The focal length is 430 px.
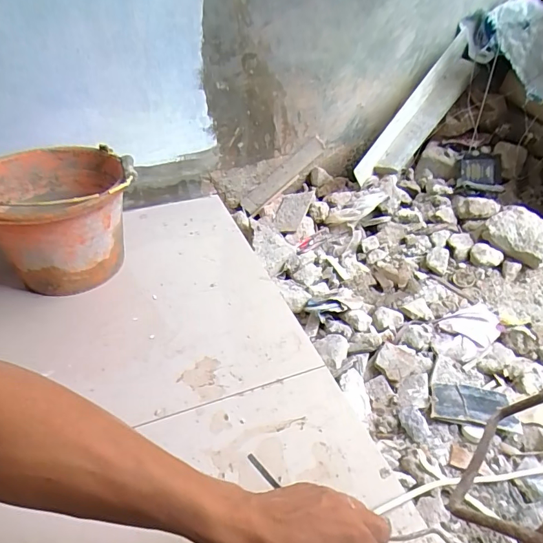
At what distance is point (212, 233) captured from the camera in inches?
39.78

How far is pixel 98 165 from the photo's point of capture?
85.8 cm

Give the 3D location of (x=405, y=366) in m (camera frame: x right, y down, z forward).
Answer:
(0.235, 0.166, 0.758)

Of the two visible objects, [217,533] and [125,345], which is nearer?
[217,533]

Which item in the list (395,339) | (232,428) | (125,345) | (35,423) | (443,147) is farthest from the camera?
(443,147)

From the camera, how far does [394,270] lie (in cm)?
96.3

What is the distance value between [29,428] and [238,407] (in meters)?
0.372

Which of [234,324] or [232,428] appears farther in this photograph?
[234,324]

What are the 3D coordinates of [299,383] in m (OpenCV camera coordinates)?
(0.043, 0.170, 0.657)

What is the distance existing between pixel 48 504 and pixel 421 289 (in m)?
0.778

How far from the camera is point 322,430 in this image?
59.1cm

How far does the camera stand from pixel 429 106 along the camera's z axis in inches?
44.30

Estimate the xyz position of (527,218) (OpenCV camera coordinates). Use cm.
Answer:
(53.4, -11.0, 90.0)

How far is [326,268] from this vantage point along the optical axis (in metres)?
0.980

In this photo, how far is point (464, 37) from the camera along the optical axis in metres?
1.095

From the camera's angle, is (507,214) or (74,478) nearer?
(74,478)

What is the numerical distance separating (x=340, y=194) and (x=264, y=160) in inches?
8.73

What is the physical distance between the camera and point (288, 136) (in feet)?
3.661

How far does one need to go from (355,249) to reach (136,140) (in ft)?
1.857

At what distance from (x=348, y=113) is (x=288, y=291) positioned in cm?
54.9

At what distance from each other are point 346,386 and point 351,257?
37.3 centimetres

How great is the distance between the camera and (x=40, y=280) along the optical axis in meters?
0.787

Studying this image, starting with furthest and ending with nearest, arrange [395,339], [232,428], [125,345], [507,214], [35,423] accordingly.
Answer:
[507,214], [395,339], [125,345], [232,428], [35,423]
